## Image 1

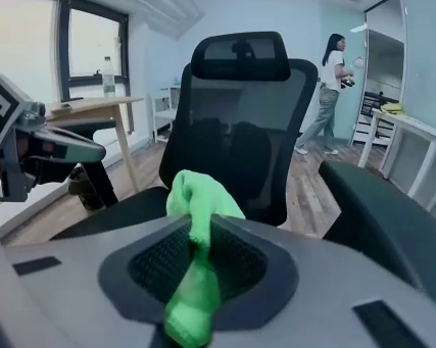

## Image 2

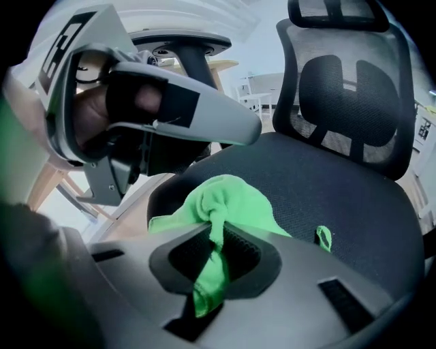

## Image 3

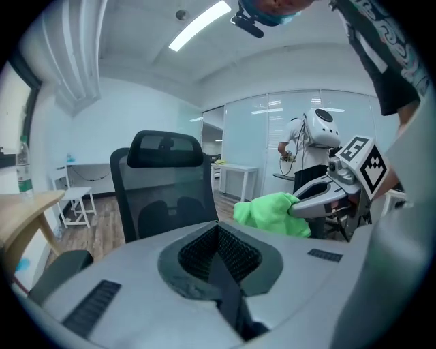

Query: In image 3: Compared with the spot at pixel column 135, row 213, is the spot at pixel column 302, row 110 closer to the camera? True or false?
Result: false
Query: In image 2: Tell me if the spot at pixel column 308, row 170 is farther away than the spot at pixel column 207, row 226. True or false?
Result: true
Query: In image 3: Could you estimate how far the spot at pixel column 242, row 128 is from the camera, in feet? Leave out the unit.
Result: 7.5
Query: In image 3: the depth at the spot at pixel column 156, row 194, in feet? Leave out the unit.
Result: 1.4
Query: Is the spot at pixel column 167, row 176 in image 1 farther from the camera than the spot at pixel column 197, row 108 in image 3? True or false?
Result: false
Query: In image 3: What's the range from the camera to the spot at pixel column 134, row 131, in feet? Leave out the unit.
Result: 5.8
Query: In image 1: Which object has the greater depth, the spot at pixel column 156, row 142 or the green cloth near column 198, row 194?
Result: spot at pixel column 156, row 142
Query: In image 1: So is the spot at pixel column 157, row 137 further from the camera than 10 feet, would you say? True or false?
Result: false
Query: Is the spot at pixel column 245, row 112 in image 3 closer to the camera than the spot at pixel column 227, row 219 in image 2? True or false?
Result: false
